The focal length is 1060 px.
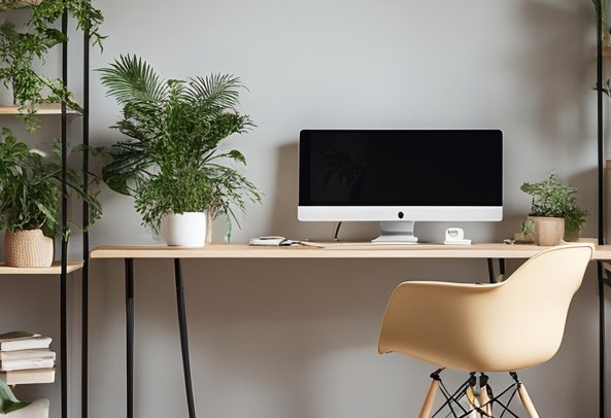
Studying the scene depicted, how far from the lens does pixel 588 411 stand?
4083 mm

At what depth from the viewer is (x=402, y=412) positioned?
13.5 ft

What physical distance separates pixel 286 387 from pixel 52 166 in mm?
1216

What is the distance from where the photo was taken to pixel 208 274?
4.13 m

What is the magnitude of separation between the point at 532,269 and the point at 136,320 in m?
1.63

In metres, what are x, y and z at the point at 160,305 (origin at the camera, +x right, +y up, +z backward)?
(-0.55, -0.37, -4.13)

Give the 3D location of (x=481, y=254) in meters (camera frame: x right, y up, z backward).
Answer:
(0.60, -0.16, -3.61)

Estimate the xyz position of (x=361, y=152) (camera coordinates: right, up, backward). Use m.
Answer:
(0.20, 0.21, -3.89)

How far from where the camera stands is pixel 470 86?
403cm

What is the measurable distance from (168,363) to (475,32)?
1.73 meters

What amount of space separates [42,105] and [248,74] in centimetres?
77

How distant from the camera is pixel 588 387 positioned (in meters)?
4.08

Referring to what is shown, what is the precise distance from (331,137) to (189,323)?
0.91 metres

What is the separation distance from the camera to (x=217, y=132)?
3.83m

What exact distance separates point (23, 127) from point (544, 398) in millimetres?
2243

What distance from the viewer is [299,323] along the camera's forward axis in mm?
4125

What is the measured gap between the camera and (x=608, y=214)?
403 cm

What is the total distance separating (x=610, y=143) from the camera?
158 inches
